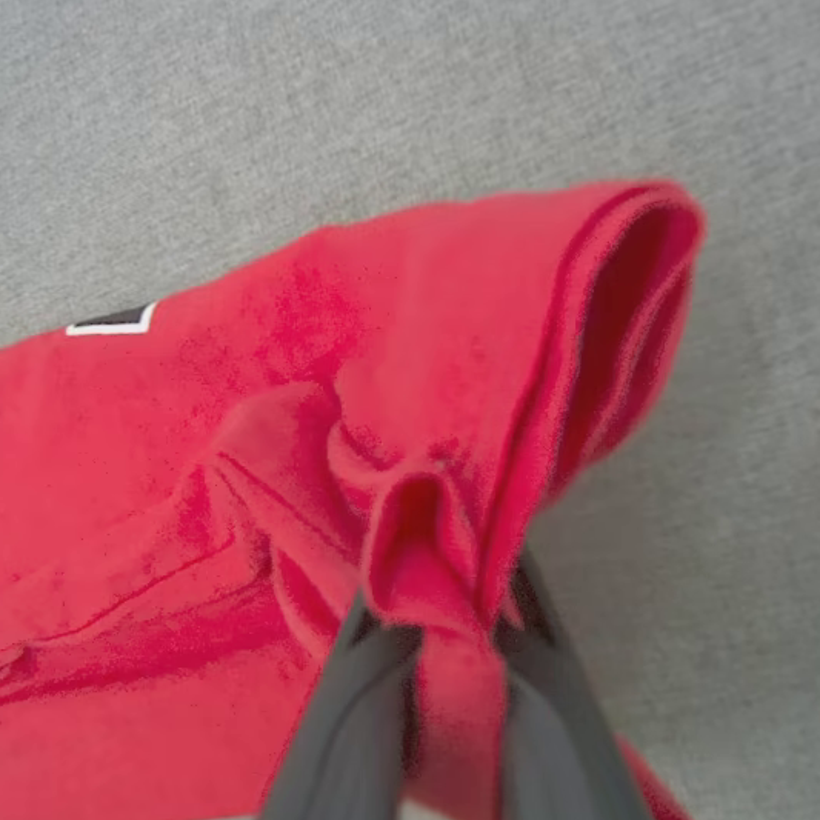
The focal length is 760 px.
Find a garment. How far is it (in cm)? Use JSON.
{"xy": [33, 566], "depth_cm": 21.0}
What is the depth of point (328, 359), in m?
0.166
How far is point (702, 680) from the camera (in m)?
0.155
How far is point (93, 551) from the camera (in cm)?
19.3
